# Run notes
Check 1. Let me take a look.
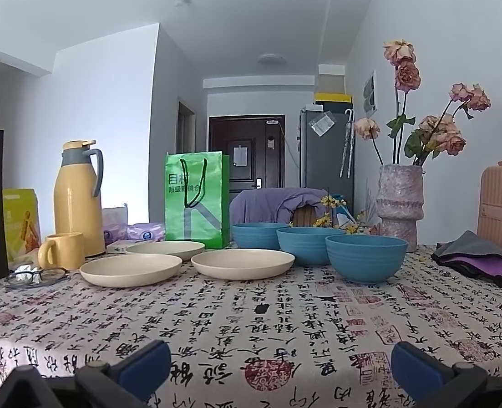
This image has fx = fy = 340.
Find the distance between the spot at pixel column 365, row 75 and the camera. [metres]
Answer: From the viewpoint of this photo, the spot at pixel column 365, row 75 is 2.8 metres away.
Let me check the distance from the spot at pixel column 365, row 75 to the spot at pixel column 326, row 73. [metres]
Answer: The actual distance between the spot at pixel column 365, row 75 and the spot at pixel column 326, row 73 is close to 1.4 metres.
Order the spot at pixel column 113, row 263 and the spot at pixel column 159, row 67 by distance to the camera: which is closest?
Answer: Between the spot at pixel column 113, row 263 and the spot at pixel column 159, row 67, the lens is nearest to the spot at pixel column 113, row 263.
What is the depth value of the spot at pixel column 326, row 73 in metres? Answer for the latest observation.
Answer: The distance from the camera to the spot at pixel column 326, row 73 is 4.1 metres.
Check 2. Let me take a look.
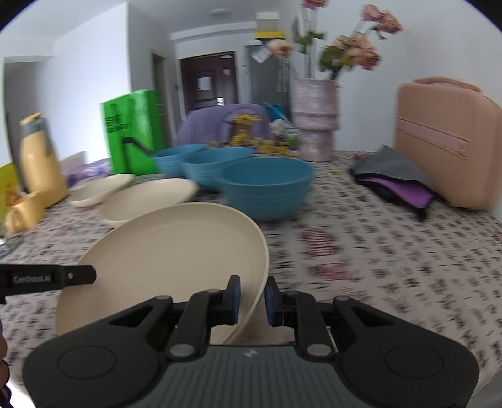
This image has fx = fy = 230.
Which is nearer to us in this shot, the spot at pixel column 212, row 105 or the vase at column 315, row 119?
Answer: Weighing the spot at pixel column 212, row 105 against the vase at column 315, row 119 for camera distance, the nearer is the vase at column 315, row 119.
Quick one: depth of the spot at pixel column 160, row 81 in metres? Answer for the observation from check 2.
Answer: The scene depth at the spot at pixel column 160, row 81 is 3.3 metres.
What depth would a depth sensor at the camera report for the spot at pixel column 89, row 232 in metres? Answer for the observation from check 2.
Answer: The image puts the spot at pixel column 89, row 232 at a depth of 0.4 metres.
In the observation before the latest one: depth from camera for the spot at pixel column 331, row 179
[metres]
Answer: Looking through the camera, the spot at pixel column 331, row 179 is about 3.5 metres away.
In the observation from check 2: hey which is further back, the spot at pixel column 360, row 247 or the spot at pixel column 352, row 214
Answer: Between the spot at pixel column 360, row 247 and the spot at pixel column 352, row 214, the object deeper in the scene is the spot at pixel column 352, row 214.
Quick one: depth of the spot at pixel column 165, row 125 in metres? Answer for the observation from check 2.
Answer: The camera is separated from the spot at pixel column 165, row 125 by 3.7 metres.
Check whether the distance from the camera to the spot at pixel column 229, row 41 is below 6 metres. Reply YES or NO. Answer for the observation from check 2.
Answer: YES.
